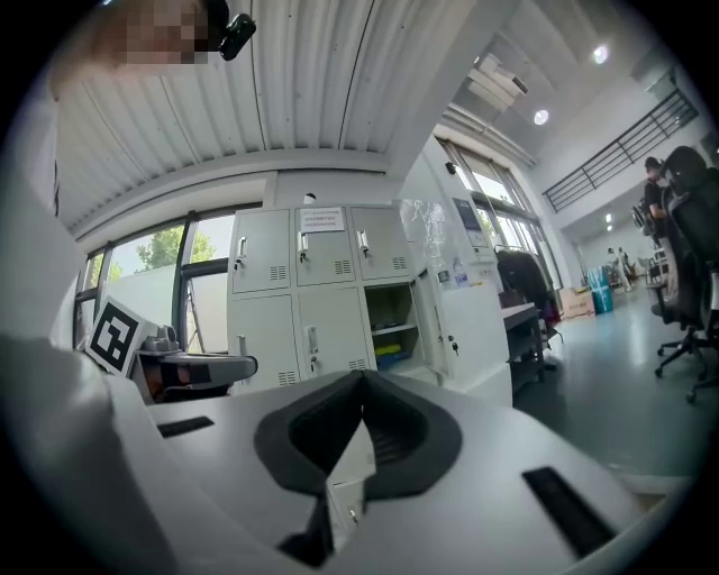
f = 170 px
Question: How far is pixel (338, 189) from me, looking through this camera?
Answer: about 145.9cm

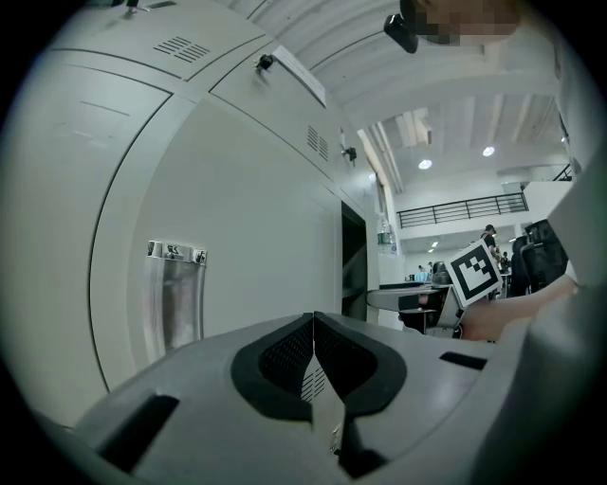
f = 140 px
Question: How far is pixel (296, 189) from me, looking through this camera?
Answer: about 19.5cm

